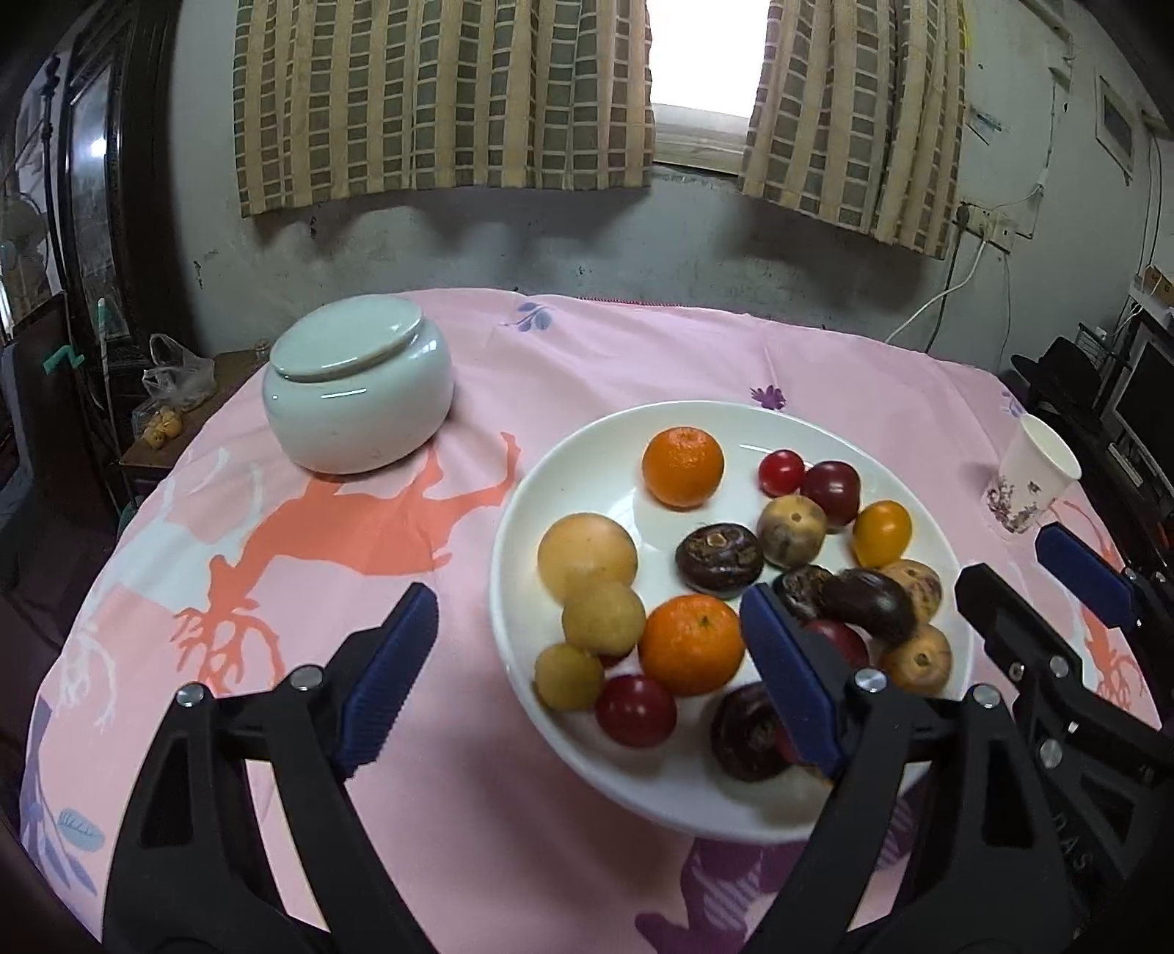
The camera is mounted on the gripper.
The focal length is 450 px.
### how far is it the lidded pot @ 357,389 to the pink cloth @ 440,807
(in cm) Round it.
approximately 22 centimetres

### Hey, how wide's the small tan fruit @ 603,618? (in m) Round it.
approximately 0.03 metres

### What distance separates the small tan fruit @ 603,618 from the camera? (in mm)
approximately 150 millimetres

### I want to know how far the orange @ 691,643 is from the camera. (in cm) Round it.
approximately 16 centimetres

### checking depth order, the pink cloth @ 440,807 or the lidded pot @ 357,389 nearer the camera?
the pink cloth

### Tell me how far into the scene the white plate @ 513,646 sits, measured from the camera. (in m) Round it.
approximately 0.16 metres

